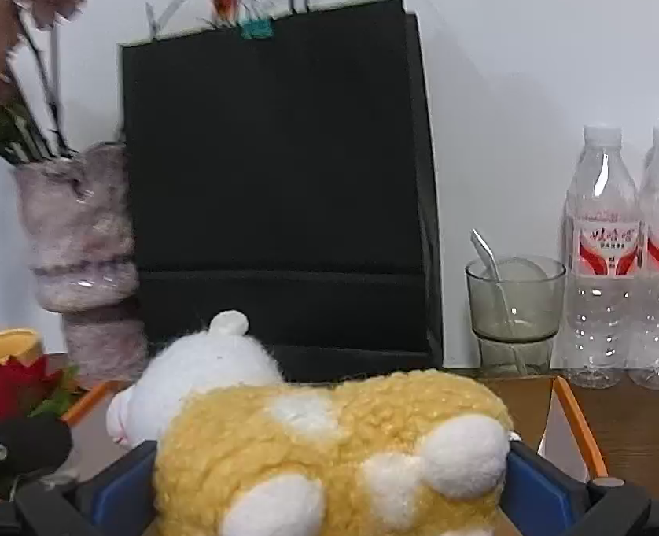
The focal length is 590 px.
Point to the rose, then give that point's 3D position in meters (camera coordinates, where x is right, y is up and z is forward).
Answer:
(8, 389), at (-0.284, -0.103, 0.452)

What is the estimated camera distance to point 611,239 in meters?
0.43

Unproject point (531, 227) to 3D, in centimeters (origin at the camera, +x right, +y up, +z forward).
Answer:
(18.1, 3.8, 50.3)

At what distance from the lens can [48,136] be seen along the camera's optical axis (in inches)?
20.95

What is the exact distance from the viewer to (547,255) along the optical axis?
1.667ft

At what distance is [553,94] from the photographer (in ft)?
1.52

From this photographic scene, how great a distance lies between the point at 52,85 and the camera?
17.57 inches

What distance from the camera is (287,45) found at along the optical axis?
41.5cm

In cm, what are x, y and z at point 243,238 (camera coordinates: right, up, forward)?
(-6.8, 2.3, 46.0)

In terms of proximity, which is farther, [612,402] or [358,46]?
[612,402]

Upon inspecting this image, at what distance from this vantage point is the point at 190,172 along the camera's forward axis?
1.510ft

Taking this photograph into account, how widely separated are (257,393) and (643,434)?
38.6 cm

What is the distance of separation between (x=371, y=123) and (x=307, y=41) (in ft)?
0.26

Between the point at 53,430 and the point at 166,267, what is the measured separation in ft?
1.11

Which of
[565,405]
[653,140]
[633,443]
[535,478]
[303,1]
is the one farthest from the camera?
[303,1]

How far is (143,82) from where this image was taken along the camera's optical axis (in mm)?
453

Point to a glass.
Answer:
[513,308]

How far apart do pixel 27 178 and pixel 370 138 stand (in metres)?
0.32
